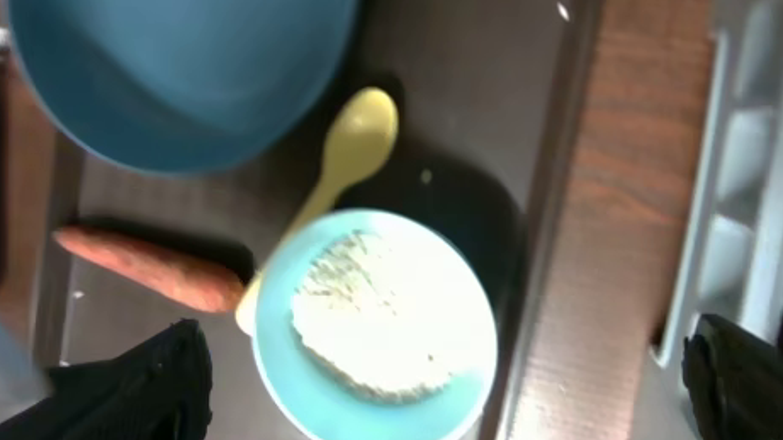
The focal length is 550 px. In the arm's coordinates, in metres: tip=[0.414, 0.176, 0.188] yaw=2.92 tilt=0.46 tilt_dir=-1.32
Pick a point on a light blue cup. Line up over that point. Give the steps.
Light blue cup: pixel (377, 432)
Going straight down, the gripper lands at: (522, 223)
Error right in the picture ≈ -0.069 m
Error up in the picture ≈ -0.104 m
Picture right, in the arm's axes = (cos(yaw), sin(yaw)) = (cos(2.92), sin(2.92)) = (-0.976, 0.220)
Picture up, in the arm's axes = (-sin(yaw), cos(yaw)) = (-0.220, -0.976)
Move = error right × picture right + error up × picture up = -0.069 × (-0.976, 0.220) + (-0.104) × (-0.220, -0.976) = (0.090, 0.086) m
Goal = tip + move = (0.414, 0.176) + (0.090, 0.086) = (0.504, 0.262) m
Length of the move = √(0.090² + 0.086²) = 0.124 m
Already lined up (within 0.02 m)? 0.124 ≥ 0.02, so no
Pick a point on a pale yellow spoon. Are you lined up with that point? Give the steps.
Pale yellow spoon: pixel (362, 135)
Going straight down, the gripper lands at: (522, 223)
Error right in the picture ≈ -0.082 m
Error up in the picture ≈ 0.045 m
Picture right, in the arm's axes = (cos(yaw), sin(yaw)) = (cos(2.92), sin(2.92)) = (-0.976, 0.220)
Picture up, in the arm's axes = (-sin(yaw), cos(yaw)) = (-0.220, -0.976)
Move = error right × picture right + error up × picture up = -0.082 × (-0.976, 0.220) + 0.045 × (-0.220, -0.976) = (0.070, -0.062) m
Goal = tip + move = (0.414, 0.176) + (0.070, -0.062) = (0.484, 0.114) m
Length of the move = √(0.070² + (-0.062)²) = 0.094 m
Lined up (within 0.02 m)? 0.094 ≥ 0.02, so no
